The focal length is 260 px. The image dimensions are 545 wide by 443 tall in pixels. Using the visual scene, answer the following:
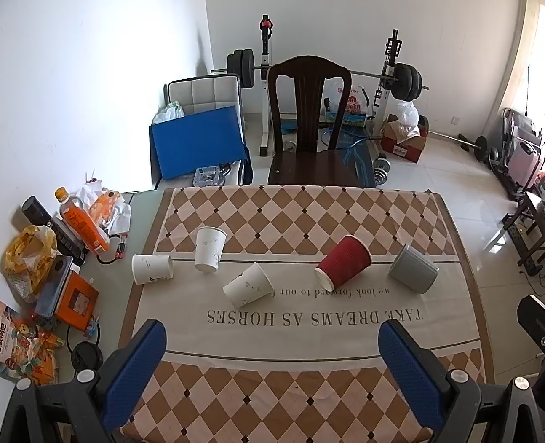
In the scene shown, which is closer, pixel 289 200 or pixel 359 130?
pixel 289 200

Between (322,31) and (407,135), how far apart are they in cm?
115.0

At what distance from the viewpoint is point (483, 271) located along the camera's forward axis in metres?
1.354

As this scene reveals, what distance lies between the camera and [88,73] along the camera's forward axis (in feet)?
1.982

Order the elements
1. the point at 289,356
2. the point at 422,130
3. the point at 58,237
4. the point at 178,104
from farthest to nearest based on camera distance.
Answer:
the point at 422,130 → the point at 178,104 → the point at 58,237 → the point at 289,356

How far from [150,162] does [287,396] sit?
46.83 inches

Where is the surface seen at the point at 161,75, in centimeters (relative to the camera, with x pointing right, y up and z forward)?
(-59.2, 80.9, 116.2)

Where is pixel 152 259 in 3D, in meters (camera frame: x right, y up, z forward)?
(-0.277, -0.083, 0.551)

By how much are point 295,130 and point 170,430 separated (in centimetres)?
229.7

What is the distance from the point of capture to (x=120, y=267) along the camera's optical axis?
23.79 inches

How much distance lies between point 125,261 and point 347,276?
0.566 metres

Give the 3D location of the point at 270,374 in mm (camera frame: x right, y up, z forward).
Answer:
(-3, -299, 445)

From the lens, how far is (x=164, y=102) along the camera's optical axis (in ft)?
4.141

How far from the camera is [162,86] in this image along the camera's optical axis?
119.6cm

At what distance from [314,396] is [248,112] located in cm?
248.2

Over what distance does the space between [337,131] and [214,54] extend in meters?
1.485

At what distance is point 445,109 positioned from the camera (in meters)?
2.152

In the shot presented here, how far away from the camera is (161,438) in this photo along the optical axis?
0.344 metres

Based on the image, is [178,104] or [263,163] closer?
[178,104]

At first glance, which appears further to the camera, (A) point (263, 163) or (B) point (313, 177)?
(A) point (263, 163)

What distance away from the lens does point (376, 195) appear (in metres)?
0.750

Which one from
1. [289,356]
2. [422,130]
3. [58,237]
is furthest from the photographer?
[422,130]

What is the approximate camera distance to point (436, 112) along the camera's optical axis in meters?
2.203
